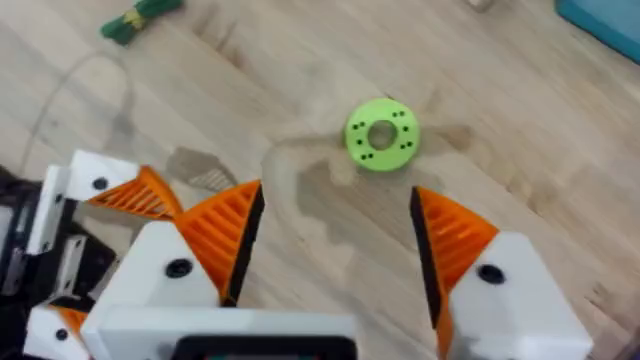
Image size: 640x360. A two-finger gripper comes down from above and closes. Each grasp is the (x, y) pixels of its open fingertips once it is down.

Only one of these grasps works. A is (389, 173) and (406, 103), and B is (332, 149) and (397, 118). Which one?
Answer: A

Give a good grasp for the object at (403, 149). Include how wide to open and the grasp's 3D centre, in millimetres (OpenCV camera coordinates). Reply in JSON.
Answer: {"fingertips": [[381, 132], [388, 177]], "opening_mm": 57, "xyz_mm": [76, -25, 458]}

